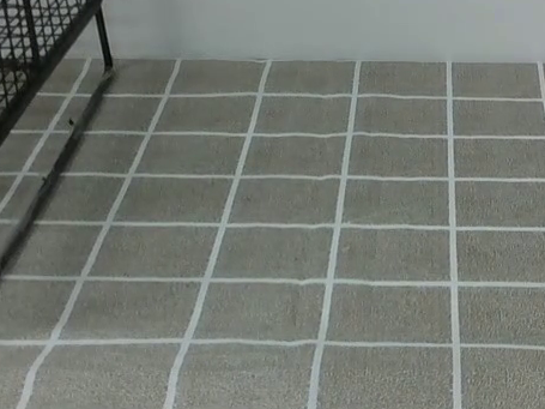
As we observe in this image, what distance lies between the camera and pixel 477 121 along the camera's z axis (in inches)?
22.77

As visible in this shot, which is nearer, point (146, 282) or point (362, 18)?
point (146, 282)

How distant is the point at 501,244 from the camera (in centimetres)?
47.7

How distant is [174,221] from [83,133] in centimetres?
10.6

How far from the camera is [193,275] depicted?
0.466 m

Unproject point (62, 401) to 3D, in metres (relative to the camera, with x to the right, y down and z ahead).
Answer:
(-0.076, 0.072, 0.402)

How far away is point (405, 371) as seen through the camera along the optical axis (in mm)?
406

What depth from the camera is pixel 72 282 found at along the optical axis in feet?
1.531

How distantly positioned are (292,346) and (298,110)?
208 mm

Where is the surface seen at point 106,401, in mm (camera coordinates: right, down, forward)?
(-60, 71, 399)

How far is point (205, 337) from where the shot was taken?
426mm

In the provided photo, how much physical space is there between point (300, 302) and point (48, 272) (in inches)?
4.34

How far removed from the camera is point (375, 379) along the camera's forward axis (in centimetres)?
40.2

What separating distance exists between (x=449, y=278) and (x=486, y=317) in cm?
3.0

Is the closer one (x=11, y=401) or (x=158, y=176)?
(x=11, y=401)

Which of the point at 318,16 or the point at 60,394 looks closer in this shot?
the point at 60,394

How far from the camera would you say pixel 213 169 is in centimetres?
54.9

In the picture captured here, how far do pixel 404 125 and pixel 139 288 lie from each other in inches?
7.49

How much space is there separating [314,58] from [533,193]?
19.2 centimetres

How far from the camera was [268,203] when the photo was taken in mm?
518

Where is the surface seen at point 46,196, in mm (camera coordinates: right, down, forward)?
(-107, -4, 532)
